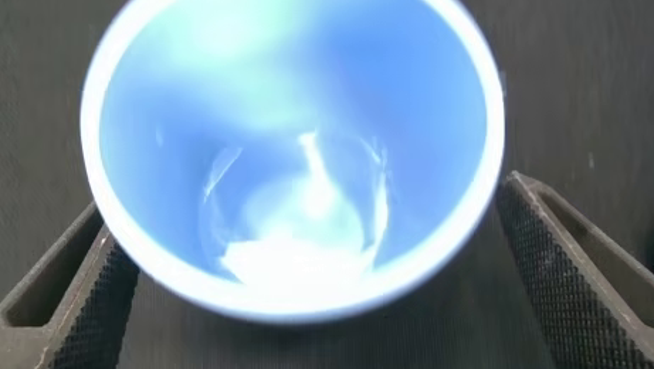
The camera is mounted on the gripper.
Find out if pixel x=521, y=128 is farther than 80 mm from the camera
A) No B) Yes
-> B) Yes
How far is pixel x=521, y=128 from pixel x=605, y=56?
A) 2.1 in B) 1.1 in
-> A) 2.1 in
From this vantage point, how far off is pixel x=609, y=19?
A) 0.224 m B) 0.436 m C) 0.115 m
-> A) 0.224 m
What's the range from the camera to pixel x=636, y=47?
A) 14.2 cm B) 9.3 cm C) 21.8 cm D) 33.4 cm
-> C) 21.8 cm
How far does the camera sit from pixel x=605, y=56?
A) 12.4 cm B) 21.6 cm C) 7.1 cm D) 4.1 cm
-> B) 21.6 cm
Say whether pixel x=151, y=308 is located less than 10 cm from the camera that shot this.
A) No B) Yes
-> A) No
